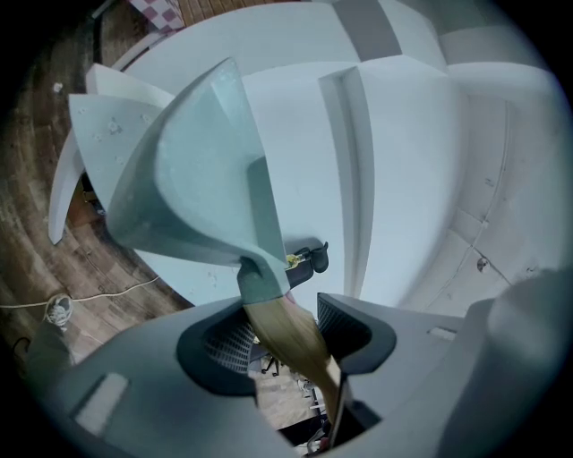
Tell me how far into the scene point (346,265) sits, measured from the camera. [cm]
Roughly 123.7 centimeters.
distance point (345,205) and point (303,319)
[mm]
Looks like 932 millimeters.
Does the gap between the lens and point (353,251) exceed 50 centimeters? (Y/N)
Y
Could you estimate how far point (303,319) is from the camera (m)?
That's 0.080 meters.
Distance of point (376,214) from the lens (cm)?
I'd say 78.3 centimeters.
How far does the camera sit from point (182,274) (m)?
0.154 meters from the camera.
